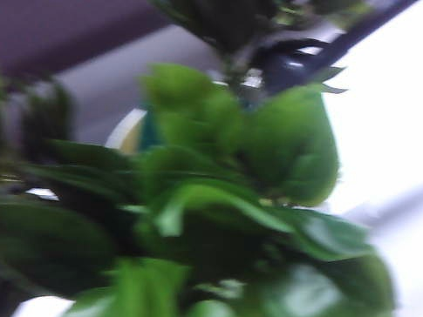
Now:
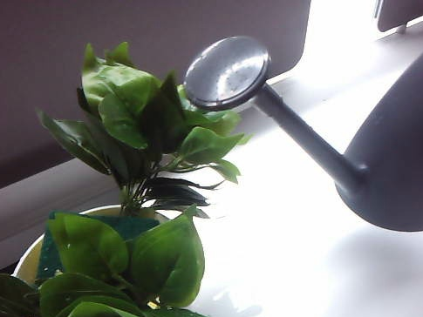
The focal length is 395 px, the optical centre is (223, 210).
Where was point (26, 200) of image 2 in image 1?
[114, 74]
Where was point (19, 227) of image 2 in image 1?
[109, 104]
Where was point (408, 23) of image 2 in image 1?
out of view
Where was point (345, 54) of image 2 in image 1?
out of view
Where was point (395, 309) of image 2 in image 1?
out of view
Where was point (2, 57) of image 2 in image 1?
out of view
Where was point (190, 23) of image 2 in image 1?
out of view
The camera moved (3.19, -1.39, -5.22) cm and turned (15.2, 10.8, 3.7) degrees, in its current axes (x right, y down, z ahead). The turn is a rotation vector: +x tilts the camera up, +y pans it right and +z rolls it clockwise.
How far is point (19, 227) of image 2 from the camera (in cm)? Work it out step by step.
Match in image 1: (109, 104)
Lens distortion: small
With the camera's turn undone = (109, 104) rotated by (-15.2, -10.8, -3.7) degrees = (24, 218)
Parallax in y = 218 - 227 = -9 px, too small to triangulate
Depth by eye ≈ 56.7 cm
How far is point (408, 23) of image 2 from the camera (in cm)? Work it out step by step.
Match in image 1: out of view, so can't triangulate
Depth by eye ≈ 91.2 cm
